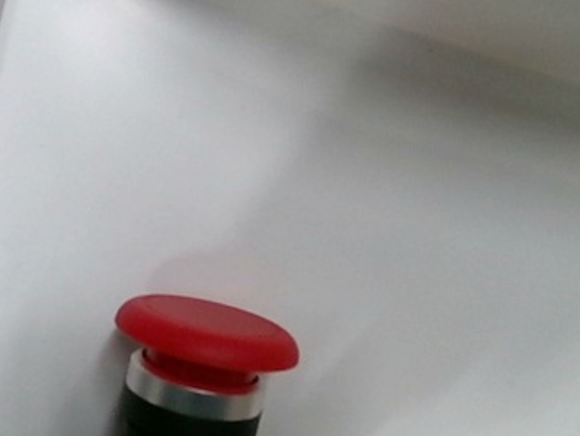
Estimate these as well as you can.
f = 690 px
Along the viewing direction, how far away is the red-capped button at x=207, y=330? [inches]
5.3 inches.

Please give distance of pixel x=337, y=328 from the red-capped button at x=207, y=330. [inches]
1.7 inches.

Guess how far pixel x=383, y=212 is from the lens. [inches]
6.7 inches.

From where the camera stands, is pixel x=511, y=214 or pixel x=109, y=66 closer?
Pixel x=109, y=66.

